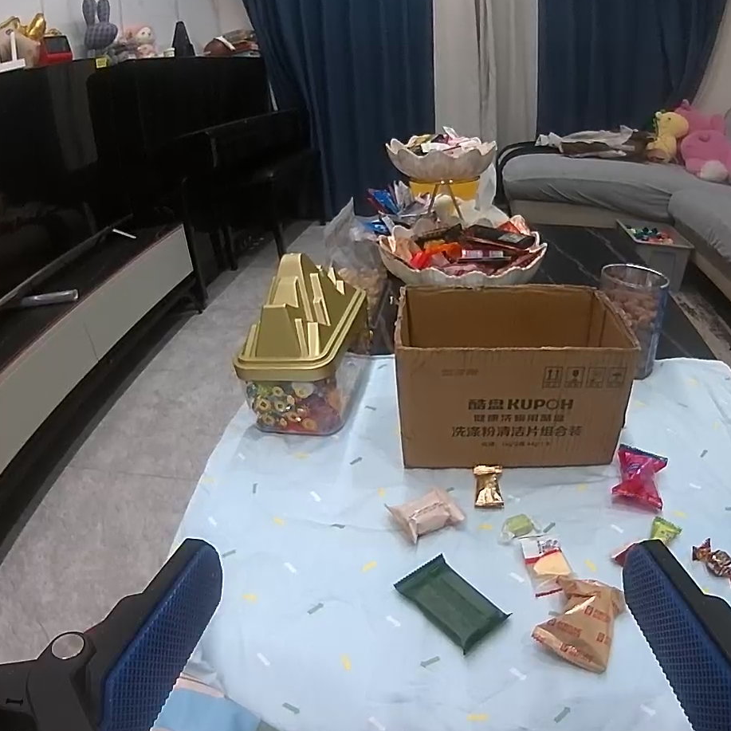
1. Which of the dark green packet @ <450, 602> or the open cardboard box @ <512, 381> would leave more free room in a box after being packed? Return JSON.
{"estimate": "the dark green packet"}
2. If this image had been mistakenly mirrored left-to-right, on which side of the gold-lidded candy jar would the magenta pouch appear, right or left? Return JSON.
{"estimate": "left"}
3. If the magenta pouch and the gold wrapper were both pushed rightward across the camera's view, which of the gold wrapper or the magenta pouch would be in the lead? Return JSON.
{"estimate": "the magenta pouch"}
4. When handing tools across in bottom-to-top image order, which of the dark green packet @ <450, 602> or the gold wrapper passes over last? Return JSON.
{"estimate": "the gold wrapper"}
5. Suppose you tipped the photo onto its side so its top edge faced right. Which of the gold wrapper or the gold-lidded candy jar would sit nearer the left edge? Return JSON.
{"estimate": "the gold wrapper"}
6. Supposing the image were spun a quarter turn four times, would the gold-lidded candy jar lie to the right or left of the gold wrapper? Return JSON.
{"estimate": "left"}
